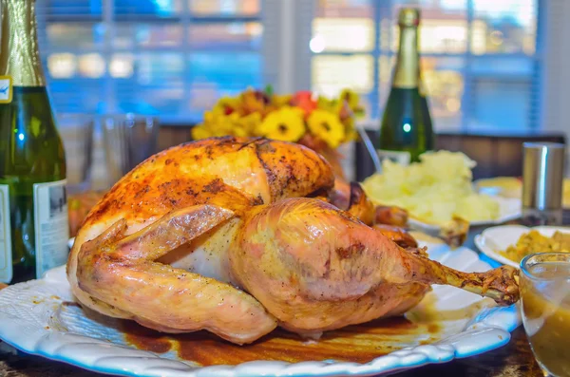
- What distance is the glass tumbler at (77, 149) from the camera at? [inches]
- 59.9 inches from the camera.
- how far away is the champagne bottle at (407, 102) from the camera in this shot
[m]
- The depth is 1.566 meters.
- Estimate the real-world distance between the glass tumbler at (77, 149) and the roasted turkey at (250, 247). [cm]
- 71.9 centimeters
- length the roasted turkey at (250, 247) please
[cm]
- It's about 40.3 centimeters long.
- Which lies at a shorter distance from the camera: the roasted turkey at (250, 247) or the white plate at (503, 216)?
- The roasted turkey, it seems.
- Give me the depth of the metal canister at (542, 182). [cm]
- It's about 123.3 centimeters away.
